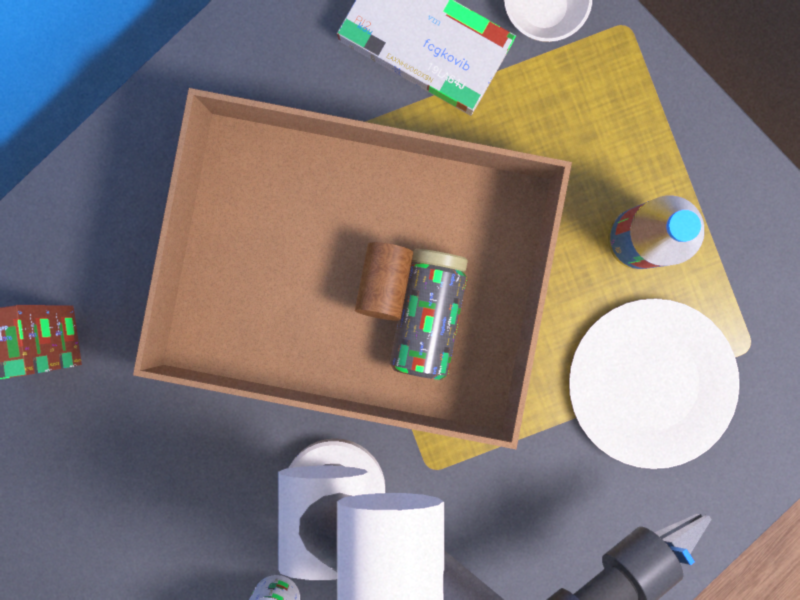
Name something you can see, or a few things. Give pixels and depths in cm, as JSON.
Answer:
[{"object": "cylinder", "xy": [384, 281], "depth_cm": 120.7}, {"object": "bottle", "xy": [656, 233], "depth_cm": 111.3}]

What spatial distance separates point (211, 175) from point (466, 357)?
0.35 m

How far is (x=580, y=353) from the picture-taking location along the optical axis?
1.27 meters

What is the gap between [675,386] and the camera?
128.4 centimetres

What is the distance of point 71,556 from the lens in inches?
50.72

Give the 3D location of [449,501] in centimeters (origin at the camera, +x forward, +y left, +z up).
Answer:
(128.9, -5.6, -22.8)

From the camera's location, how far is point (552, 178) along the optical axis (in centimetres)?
126.4

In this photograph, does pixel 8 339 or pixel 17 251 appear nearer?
pixel 8 339

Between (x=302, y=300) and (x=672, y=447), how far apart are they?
1.464ft

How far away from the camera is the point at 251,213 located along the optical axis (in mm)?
1286

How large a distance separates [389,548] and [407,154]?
1.756ft

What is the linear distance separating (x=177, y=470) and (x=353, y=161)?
0.40 metres

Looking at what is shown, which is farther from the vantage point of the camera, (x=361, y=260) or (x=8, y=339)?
(x=361, y=260)

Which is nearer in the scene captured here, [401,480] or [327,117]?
[327,117]

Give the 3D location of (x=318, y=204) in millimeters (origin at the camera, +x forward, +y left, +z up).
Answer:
(1286, 92, 108)

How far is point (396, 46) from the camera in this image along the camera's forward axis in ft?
4.11

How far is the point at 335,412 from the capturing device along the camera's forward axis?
1.17 metres

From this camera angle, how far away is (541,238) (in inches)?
49.52
